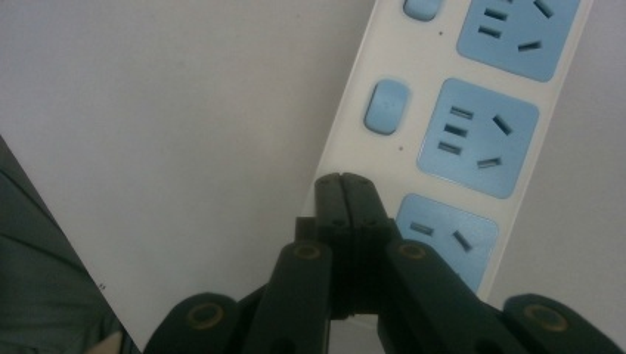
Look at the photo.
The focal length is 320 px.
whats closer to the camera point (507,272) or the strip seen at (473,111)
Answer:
strip seen at (473,111)
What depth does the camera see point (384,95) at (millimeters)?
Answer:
108
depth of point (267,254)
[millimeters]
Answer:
141
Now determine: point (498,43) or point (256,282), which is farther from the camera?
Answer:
point (256,282)
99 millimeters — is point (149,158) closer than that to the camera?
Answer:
no
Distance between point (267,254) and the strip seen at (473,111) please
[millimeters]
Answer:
99
